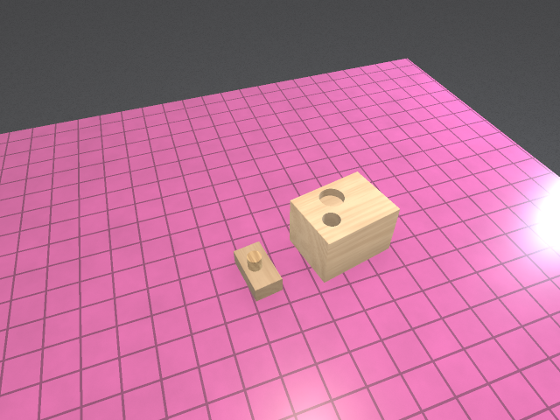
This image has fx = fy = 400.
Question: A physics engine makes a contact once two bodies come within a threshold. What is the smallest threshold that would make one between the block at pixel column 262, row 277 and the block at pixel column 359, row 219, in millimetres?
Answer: 45 mm

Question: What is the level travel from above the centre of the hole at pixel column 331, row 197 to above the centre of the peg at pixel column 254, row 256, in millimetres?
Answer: 113 mm

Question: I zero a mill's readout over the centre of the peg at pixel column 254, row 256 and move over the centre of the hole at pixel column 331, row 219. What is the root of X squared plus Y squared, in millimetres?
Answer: 94 mm

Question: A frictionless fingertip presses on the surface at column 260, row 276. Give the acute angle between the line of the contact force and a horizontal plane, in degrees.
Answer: 89°

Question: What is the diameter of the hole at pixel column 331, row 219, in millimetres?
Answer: 22 mm

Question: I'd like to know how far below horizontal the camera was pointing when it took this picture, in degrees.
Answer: 46°

